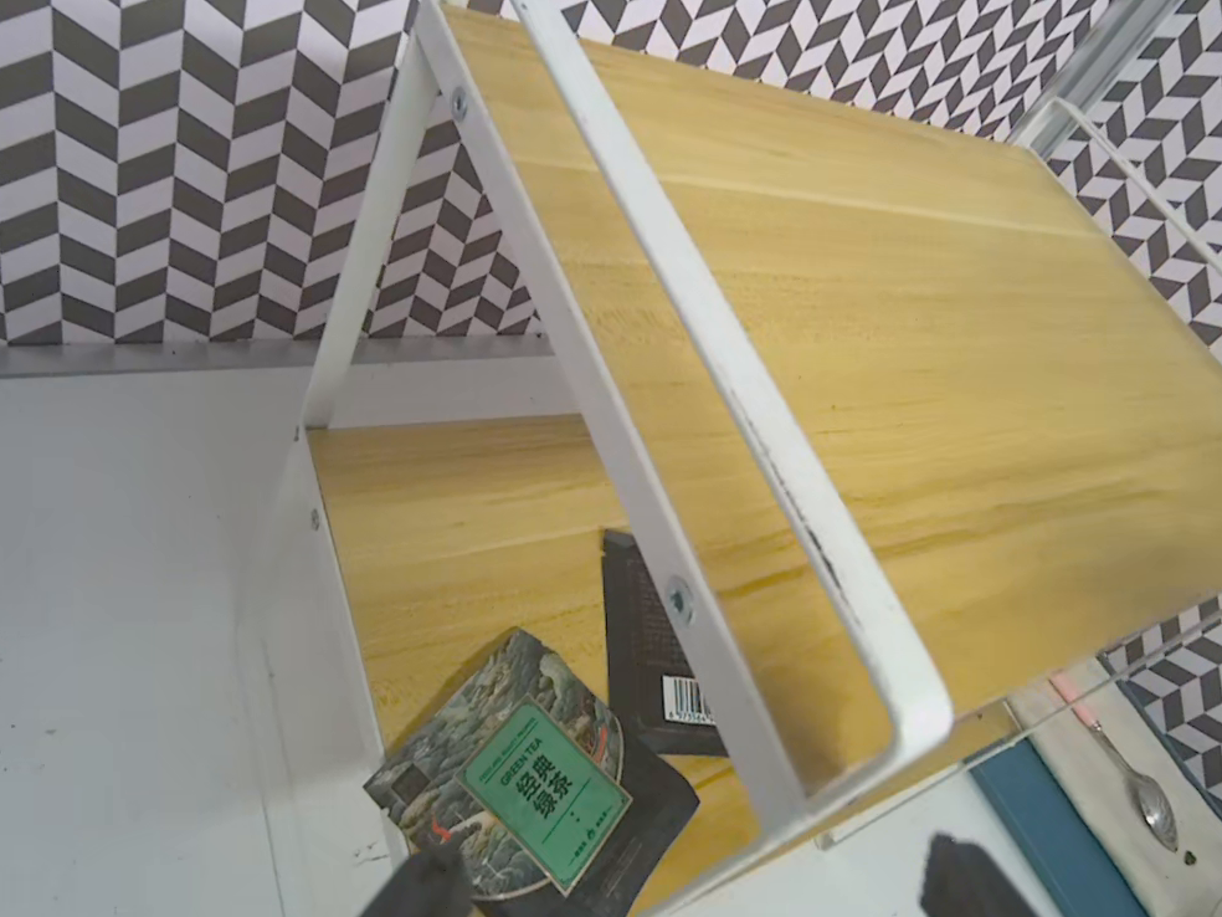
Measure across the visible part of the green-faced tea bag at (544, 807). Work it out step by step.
Real span ~ 8.3 cm
Edge pixels: (442, 704), (634, 899)
Apparent span = sqrt((634 - 442)**2 + (899 - 704)**2) = 274 px
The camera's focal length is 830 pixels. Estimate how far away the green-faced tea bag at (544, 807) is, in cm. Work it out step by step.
Depth = focal length * real span / apparent span = 830 * 8.3 / 274 = 25.1 cm
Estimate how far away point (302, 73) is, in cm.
43.0
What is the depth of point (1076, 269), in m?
0.316
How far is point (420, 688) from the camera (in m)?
0.275
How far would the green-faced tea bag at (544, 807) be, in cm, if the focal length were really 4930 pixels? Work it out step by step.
Depth = focal length * real span / apparent span = 4930 * 8.3 / 274 = 149.3 cm
